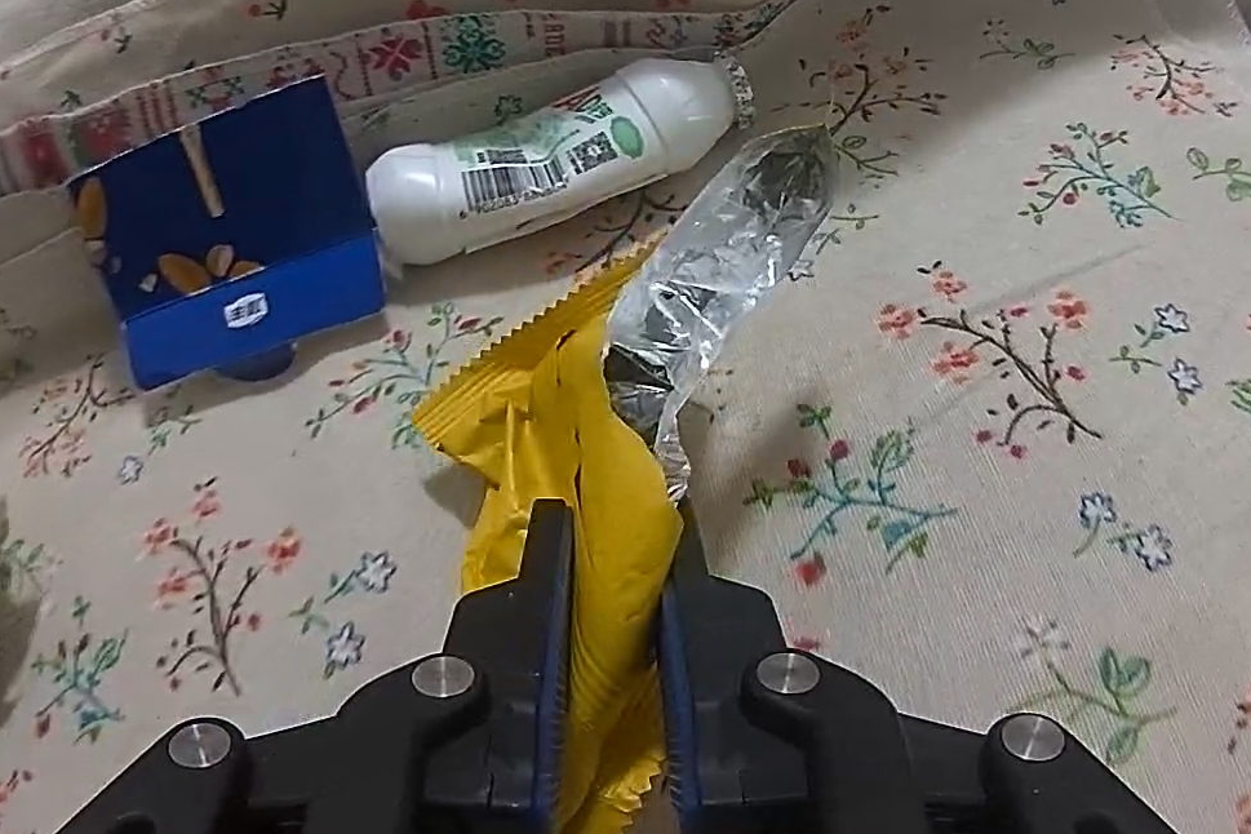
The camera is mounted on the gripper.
Q: To end up at the yellow wrapper, should the torn blue box located at x=231, y=236 be nudged left or right?
A: right
Q: Direction check: does moving the torn blue box located at x=231, y=236 to the white bottle mean going left or right in the image?
A: right
Q: In the image, to move the torn blue box located at x=231, y=236 to the yellow wrapper, is the direction down or up?
A: down
